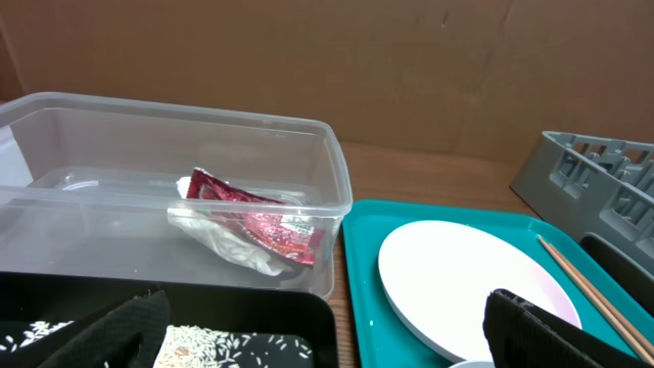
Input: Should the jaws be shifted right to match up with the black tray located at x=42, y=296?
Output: No.
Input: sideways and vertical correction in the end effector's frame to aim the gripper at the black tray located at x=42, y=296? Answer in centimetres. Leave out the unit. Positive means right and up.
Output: [-20.3, -10.2]
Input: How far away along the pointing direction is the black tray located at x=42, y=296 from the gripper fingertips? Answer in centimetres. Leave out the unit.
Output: 10.4
